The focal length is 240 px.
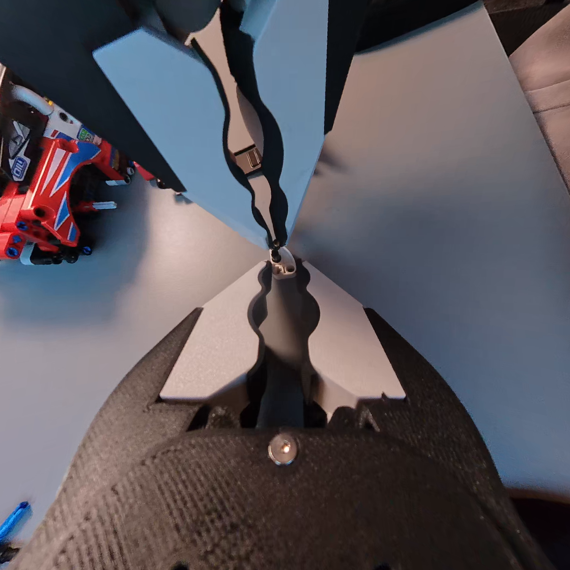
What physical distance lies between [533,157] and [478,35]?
0.126 m

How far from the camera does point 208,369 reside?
71mm

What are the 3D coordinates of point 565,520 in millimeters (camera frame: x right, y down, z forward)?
(118, 99, 100)

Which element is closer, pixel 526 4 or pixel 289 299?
pixel 289 299

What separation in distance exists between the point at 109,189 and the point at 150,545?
9.02 inches

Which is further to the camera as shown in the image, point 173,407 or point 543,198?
point 543,198

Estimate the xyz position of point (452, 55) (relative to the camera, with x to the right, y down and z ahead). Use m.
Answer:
(0.137, -0.187, 0.195)

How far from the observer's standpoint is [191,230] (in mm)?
174

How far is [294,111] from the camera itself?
0.083 m

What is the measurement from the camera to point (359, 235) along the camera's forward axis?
0.522 ft

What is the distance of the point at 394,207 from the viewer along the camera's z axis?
0.162 meters

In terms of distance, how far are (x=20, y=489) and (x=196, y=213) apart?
0.193 metres

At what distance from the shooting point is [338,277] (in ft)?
0.501

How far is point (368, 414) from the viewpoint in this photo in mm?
61

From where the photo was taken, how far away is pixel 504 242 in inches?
5.80

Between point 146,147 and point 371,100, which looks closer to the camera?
point 146,147

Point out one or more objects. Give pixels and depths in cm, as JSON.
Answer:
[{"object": "pin", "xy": [275, 250], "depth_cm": 15.0}, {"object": "grey table", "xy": [432, 246], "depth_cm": 15.2}]

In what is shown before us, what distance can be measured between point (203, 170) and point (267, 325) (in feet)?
0.305
